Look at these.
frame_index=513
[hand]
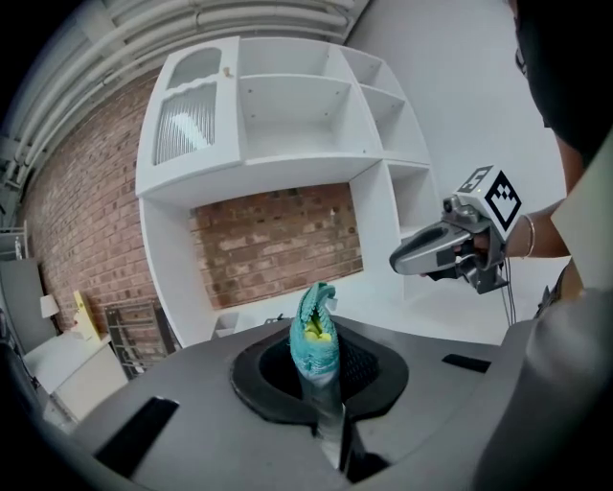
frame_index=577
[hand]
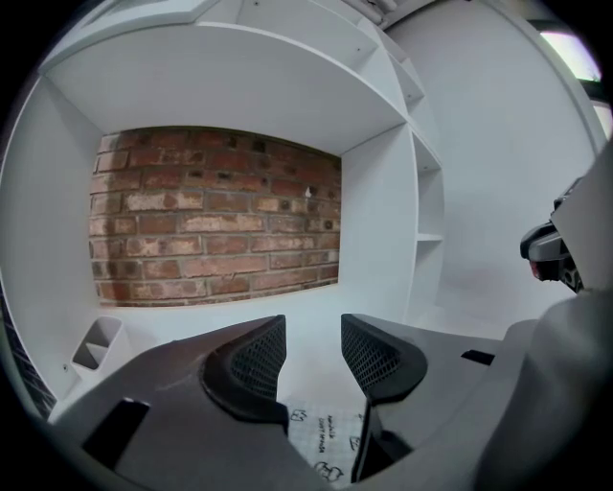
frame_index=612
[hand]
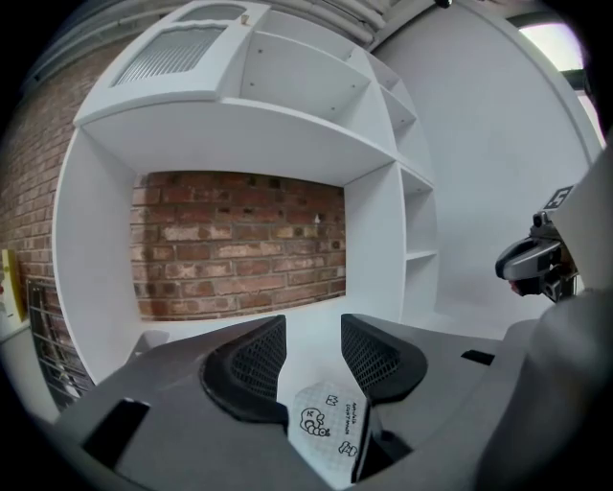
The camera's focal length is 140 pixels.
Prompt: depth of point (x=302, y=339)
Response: Approximately 39.5 centimeters.

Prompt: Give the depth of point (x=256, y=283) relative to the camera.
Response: Approximately 46.9 centimeters.

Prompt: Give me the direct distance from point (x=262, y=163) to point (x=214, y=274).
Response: Approximately 36.4 centimeters.

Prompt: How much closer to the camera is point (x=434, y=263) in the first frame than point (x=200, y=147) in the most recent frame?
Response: 8.8 centimeters.

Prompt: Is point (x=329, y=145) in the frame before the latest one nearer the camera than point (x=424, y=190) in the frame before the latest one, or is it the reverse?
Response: Point (x=329, y=145) in the frame before the latest one.

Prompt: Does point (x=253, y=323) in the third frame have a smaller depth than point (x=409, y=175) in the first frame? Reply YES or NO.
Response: YES.

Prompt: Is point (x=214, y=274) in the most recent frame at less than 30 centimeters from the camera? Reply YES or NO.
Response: NO.

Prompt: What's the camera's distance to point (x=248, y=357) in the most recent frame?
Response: Approximately 5.6 centimeters.

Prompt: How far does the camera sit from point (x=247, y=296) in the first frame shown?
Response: Approximately 60.9 centimeters.

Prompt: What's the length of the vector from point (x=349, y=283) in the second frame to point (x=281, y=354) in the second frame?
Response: Approximately 36.2 centimeters.

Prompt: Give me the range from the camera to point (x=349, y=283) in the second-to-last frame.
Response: Approximately 41.9 centimeters.

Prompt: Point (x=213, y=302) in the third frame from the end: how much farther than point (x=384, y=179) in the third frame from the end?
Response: Approximately 15.0 centimeters.

